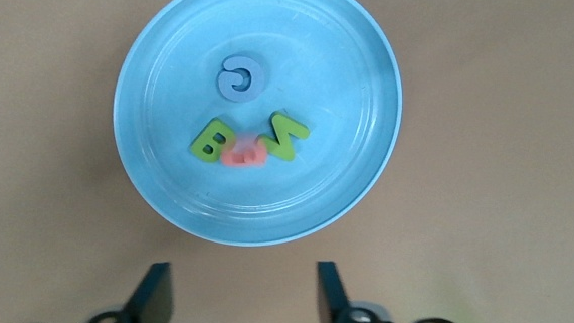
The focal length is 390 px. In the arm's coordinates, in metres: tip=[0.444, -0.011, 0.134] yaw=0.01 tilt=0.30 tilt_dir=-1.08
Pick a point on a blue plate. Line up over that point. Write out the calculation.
Blue plate: at (321, 54)
Where the gripper would land: (226, 155)
Offset right in the picture ≈ 0.070 m
Offset up in the picture ≈ 0.068 m
Picture right, in the arm's axes = (cos(yaw), sin(yaw)) = (cos(0.01), sin(0.01)) = (1.000, 0.010)
Picture up, in the arm's axes = (-sin(yaw), cos(yaw)) = (-0.010, 1.000)
Move = offset right * picture right + offset up * picture up = 0.070 * (1.000, 0.010) + 0.068 * (-0.010, 1.000) = (0.069, 0.069) m
New position = tip + move = (0.444, -0.011) + (0.069, 0.069) = (0.513, 0.058) m
Length of the move = sqrt(0.069^2 + 0.069^2) = 0.098 m
Lined up to begin with (within 0.02 m)? 0.098 >= 0.02, so no
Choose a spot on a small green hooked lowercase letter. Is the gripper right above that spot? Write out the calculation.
Small green hooked lowercase letter: at (207, 146)
Where the gripper would land: (226, 155)
Offset right in the picture ≈ -0.013 m
Offset up in the picture ≈ 0.006 m
Picture right, in the arm's axes = (cos(yaw), sin(yaw)) = (cos(0.01), sin(0.01)) = (1.000, 0.010)
Picture up, in the arm's axes = (-sin(yaw), cos(yaw)) = (-0.010, 1.000)
Move = offset right * picture right + offset up * picture up = -0.013 * (1.000, 0.010) + 0.006 * (-0.010, 1.000) = (-0.013, 0.006) m
New position = tip + move = (0.444, -0.011) + (-0.013, 0.006) = (0.431, -0.005) m
Length of the move = sqrt((-0.013)^2 + 0.006^2) = 0.014 m
Lined up (within 0.02 m)? 0.014 < 0.02, so yes
